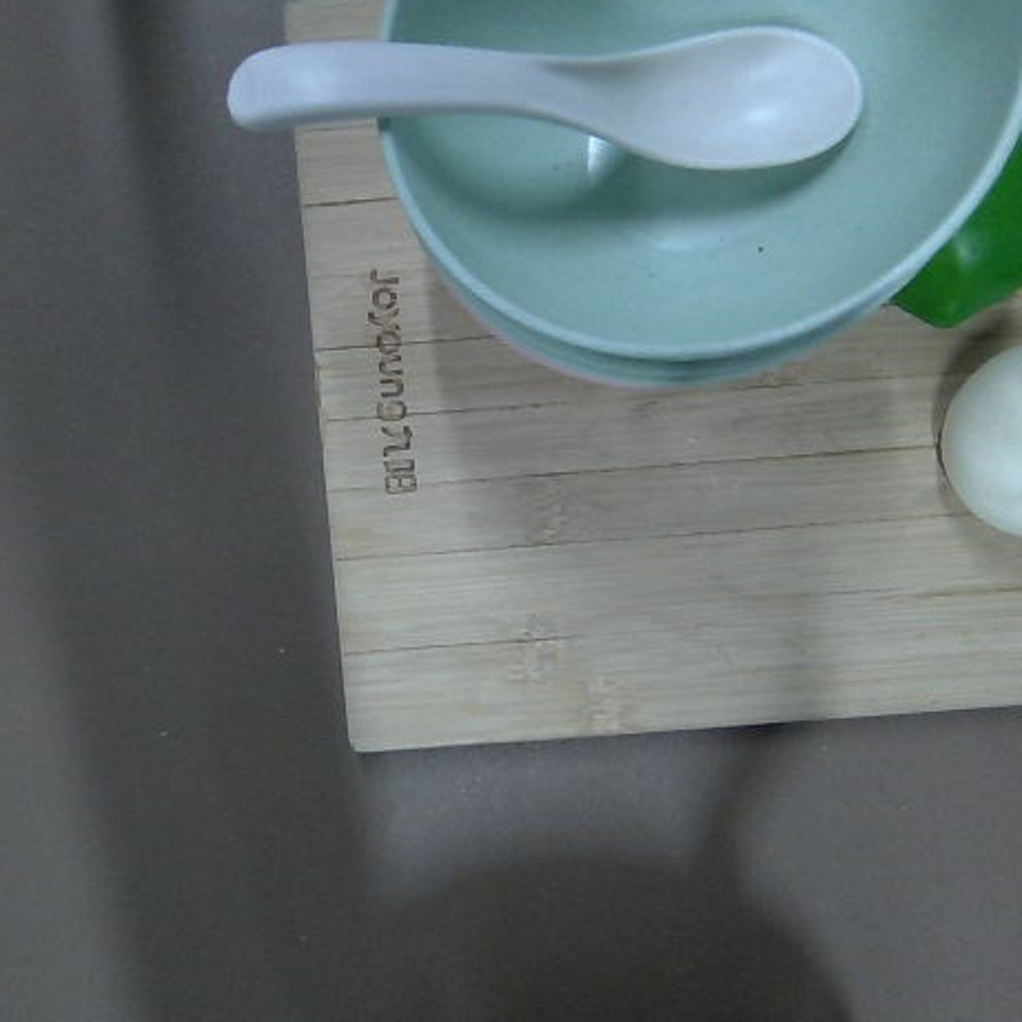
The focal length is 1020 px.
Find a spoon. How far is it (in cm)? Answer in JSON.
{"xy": [743, 96], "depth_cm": 24.8}
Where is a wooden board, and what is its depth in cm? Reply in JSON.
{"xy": [599, 557], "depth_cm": 32.7}
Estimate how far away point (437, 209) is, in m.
0.231
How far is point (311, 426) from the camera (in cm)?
34.2
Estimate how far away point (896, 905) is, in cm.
35.0
